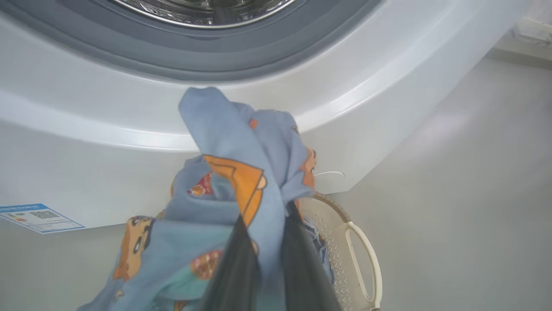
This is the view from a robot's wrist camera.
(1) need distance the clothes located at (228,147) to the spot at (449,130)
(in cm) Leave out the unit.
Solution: 94.2
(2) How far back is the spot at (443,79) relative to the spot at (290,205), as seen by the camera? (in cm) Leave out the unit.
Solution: 15.3
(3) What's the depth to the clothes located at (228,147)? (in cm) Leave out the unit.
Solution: 8.2
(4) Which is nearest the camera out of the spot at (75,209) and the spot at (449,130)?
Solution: spot at (75,209)
